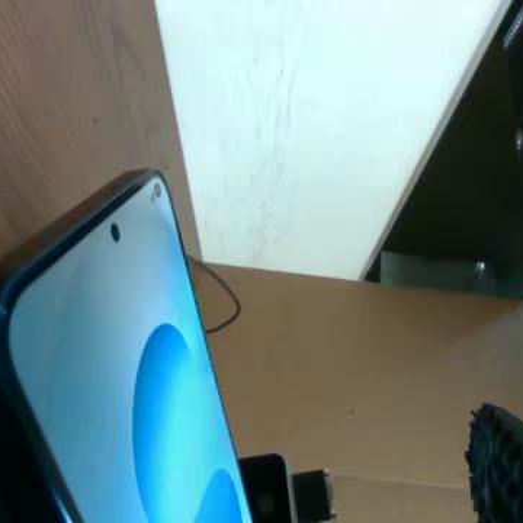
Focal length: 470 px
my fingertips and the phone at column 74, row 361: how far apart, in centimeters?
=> 5 cm
